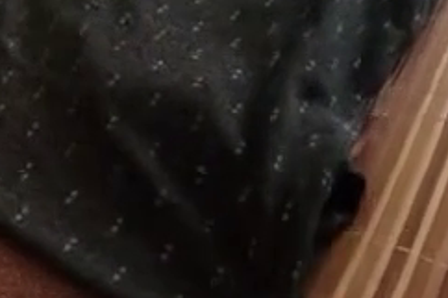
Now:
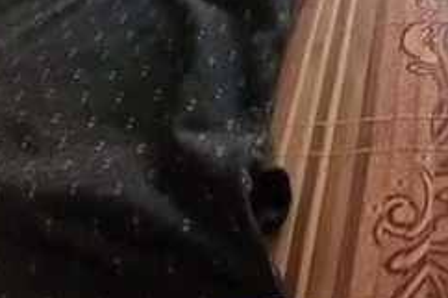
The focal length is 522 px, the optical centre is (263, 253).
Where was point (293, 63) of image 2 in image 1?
[443, 42]
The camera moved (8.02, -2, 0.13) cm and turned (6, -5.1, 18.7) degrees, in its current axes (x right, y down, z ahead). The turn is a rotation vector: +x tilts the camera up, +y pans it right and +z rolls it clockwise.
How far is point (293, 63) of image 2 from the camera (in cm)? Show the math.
Same point in image 1: (443, 42)
Lens distortion: too large to triangulate
Estimated depth ≈ 31.5 cm
